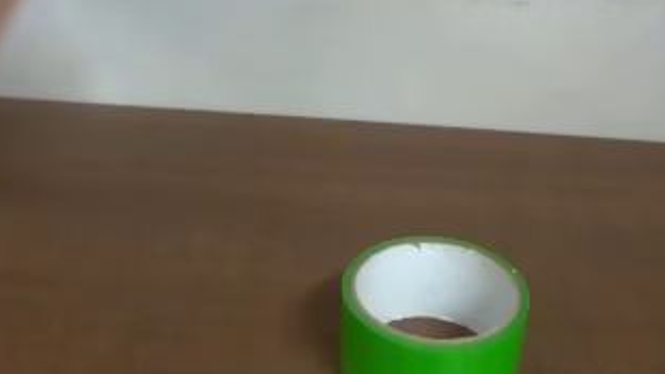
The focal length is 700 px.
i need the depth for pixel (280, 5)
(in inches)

About 23.5 in.

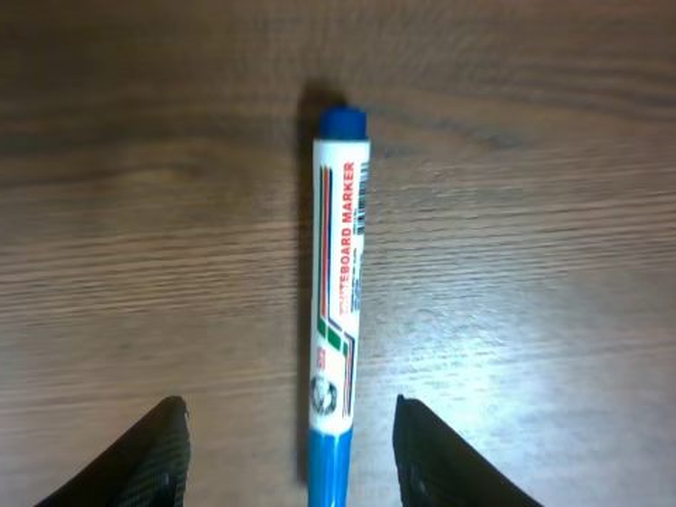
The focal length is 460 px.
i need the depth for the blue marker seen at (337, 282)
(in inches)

About 5.3 in.

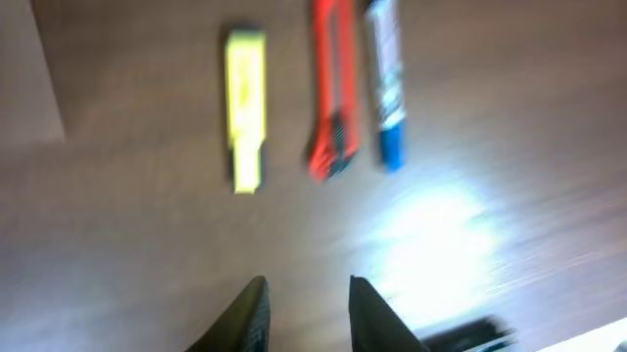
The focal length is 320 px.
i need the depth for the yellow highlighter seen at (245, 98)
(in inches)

About 9.2 in.

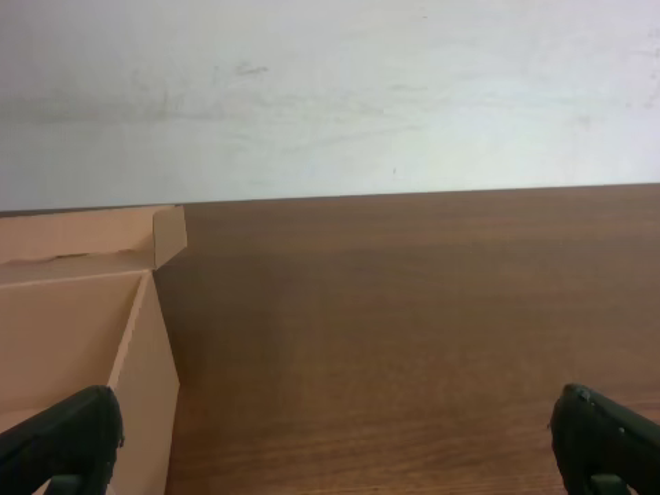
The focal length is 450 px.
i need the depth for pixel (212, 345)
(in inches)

About 14.5 in.

